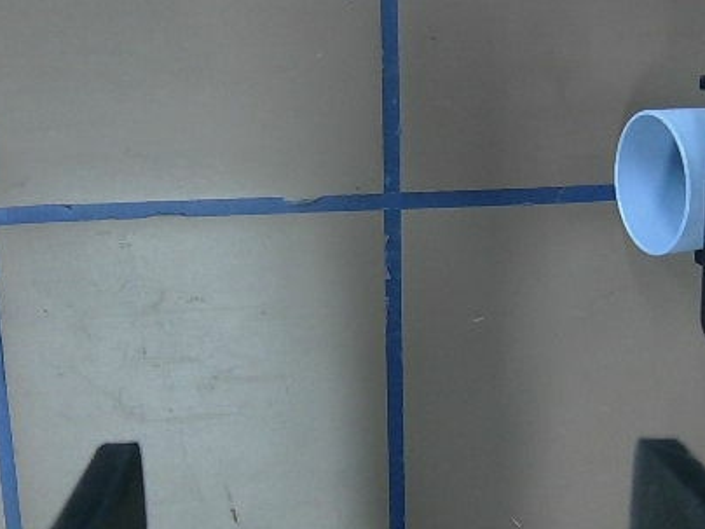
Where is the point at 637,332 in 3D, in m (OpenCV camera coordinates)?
(0.173, 0.041, 0.502)

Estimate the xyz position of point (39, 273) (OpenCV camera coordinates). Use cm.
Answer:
(-18.4, 0.5, 47.5)

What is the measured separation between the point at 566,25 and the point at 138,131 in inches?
9.88

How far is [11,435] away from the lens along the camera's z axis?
49.2cm

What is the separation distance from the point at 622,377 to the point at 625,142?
146mm

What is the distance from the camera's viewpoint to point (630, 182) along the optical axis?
0.466 meters

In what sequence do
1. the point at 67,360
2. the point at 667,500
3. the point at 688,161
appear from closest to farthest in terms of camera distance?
the point at 667,500, the point at 688,161, the point at 67,360

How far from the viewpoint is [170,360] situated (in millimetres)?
489

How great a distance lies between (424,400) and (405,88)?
0.617 feet

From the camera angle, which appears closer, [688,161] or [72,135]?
[688,161]

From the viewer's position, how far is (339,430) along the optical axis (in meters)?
0.503

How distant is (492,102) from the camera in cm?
47.2

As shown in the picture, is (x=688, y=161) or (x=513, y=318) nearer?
(x=688, y=161)

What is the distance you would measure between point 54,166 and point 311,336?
0.179 meters

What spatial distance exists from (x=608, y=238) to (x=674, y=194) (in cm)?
4.7

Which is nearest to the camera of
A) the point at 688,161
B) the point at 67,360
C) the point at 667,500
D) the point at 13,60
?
the point at 667,500

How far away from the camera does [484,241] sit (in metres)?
0.486

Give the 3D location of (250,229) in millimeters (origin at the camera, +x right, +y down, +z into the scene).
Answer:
(-60, -21, 477)

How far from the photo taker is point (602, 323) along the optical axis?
1.638ft

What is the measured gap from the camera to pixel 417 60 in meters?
0.465

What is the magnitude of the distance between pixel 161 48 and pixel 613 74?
10.17 inches

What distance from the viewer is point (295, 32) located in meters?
0.459

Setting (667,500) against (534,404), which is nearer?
(667,500)
